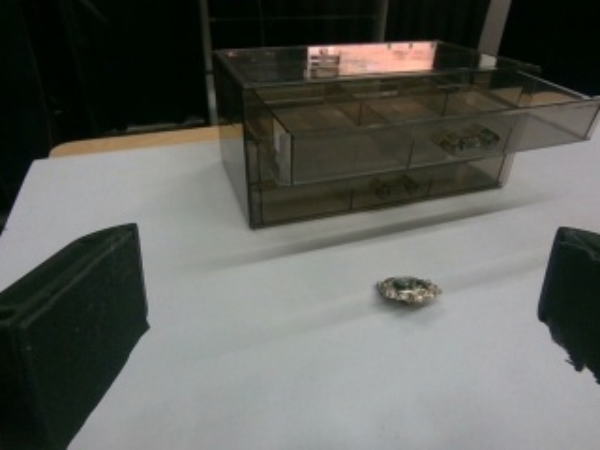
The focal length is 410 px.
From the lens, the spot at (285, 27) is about 1798 millimetres away.
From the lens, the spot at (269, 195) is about 297 millimetres away.
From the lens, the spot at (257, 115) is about 253 millimetres away.
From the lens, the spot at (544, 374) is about 206 millimetres away.
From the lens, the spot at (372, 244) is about 297 millimetres away.
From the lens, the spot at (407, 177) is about 326 millimetres away.
